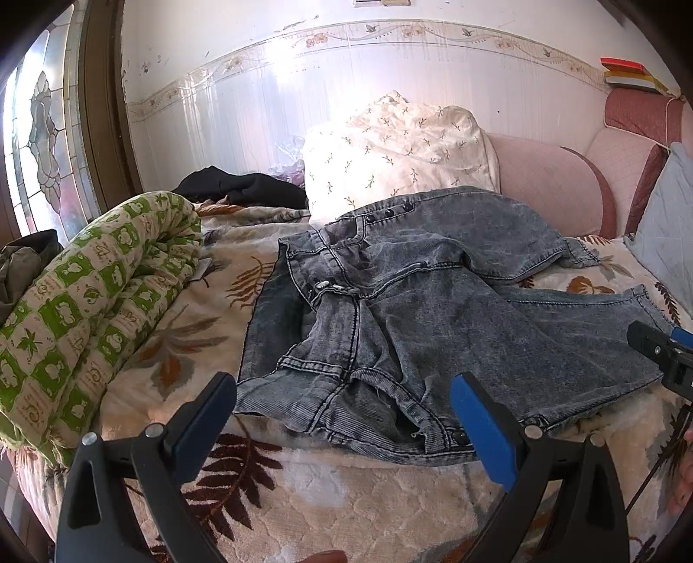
The estimated depth of pixel <417, 396> from the camera is 185 mm.
The range from the camera to pixel <348, 358> is 223 mm.
The camera is separated from pixel <318, 330> by 250 mm.
Measured point to point, pixel <318, 330> and pixel <393, 167> are 320 mm apart.
The distance between the lens and pixel <320, 296> is 292 mm.
As far as I can tell, pixel <555, 382> is 184 mm from the camera.
From the lens, pixel <465, 208> is about 391 mm away.
